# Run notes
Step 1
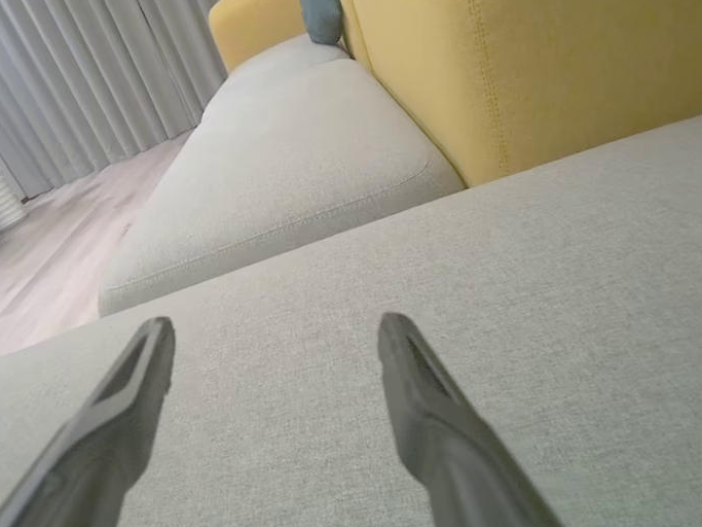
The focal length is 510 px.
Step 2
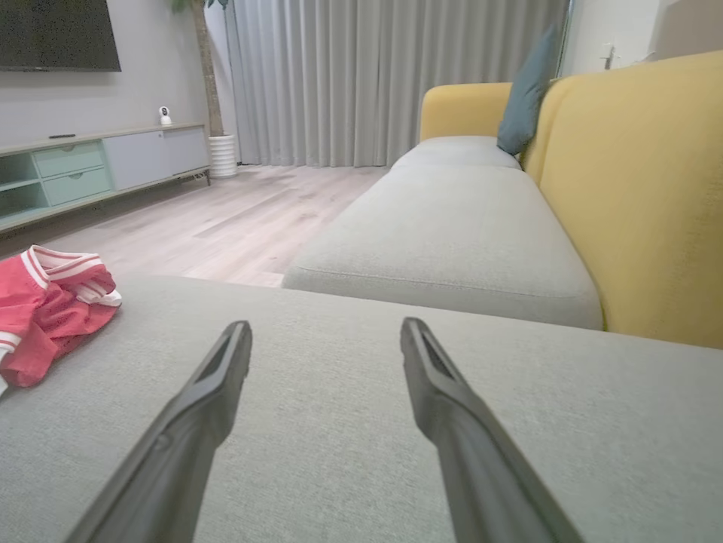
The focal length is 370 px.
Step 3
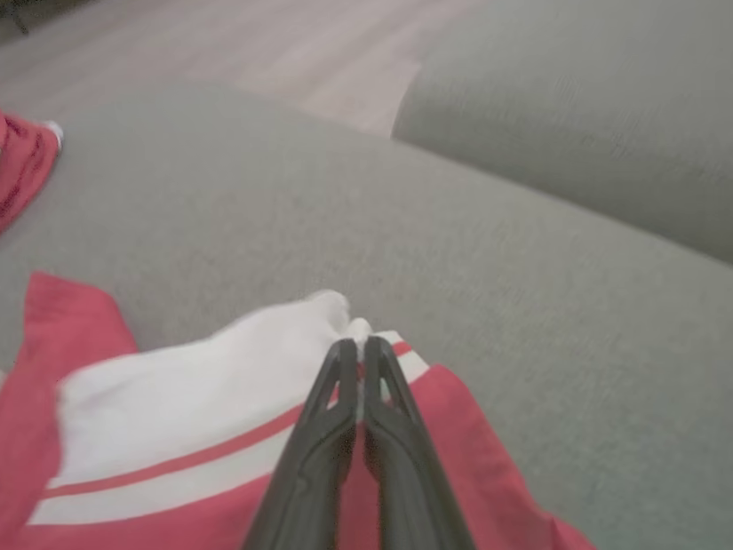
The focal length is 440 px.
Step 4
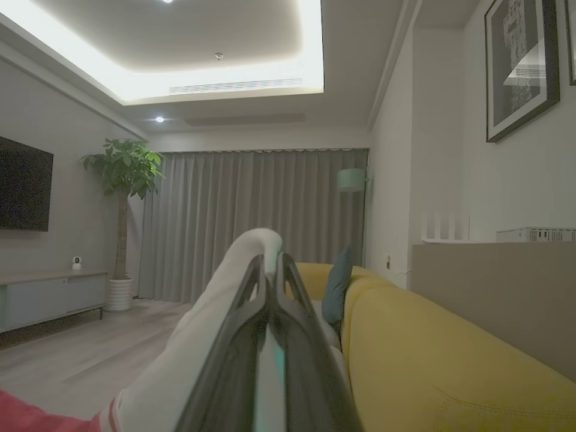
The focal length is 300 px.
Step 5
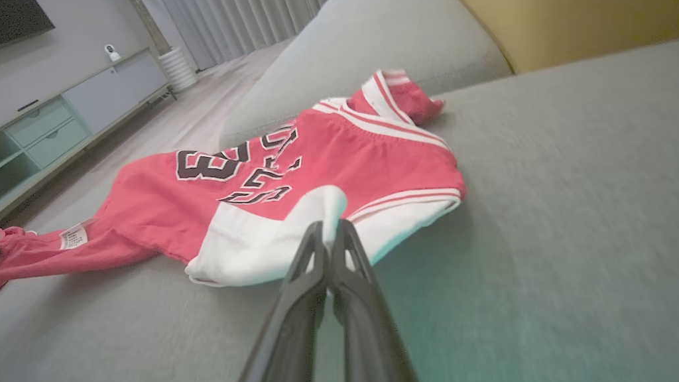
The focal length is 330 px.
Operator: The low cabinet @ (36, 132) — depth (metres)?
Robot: Roughly 1.884 metres.
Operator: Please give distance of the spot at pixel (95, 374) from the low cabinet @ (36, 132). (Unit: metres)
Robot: Roughly 2.432 metres.
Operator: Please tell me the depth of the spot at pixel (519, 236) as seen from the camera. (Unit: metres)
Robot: Roughly 0.175 metres.
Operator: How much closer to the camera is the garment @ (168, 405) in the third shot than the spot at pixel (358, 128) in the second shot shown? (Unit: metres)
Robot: 3.659 metres.
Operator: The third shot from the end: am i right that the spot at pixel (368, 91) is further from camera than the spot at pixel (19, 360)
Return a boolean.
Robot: True
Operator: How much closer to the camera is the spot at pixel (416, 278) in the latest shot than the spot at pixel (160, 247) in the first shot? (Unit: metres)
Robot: 0.551 metres.
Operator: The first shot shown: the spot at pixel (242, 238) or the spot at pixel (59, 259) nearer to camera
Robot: The spot at pixel (242, 238).
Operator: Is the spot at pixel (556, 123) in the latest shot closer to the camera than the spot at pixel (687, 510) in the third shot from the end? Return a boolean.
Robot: False
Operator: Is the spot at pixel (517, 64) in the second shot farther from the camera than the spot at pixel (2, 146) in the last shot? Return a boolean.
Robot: True
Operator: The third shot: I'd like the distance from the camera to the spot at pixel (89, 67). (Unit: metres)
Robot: Roughly 1.392 metres.
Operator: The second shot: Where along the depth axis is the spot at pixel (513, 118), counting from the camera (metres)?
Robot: Roughly 1.769 metres.
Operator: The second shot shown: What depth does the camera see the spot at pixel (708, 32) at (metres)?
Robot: Roughly 1.104 metres.
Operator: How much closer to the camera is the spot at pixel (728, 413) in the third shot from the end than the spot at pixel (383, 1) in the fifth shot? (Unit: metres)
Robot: 0.869 metres.
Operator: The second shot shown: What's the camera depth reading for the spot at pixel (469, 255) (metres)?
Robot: Roughly 0.697 metres.
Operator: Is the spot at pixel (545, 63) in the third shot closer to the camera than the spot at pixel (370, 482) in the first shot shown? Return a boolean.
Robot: False
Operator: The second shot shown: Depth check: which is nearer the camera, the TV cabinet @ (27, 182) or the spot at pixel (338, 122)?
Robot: The TV cabinet @ (27, 182).
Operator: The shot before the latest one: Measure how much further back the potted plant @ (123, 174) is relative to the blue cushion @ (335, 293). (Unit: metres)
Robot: Roughly 1.479 metres.
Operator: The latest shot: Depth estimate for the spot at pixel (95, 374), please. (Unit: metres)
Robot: Roughly 0.200 metres.
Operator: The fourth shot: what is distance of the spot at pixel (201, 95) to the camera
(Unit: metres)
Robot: Roughly 3.316 metres.
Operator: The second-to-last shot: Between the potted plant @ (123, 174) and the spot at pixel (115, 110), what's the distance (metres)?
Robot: Roughly 0.938 metres.
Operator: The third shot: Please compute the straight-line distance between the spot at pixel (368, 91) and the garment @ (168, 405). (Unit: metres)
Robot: Roughly 1.085 metres.
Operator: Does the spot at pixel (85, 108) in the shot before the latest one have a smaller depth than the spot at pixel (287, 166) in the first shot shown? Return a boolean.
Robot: False
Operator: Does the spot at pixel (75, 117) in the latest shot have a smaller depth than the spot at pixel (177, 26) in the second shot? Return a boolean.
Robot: True
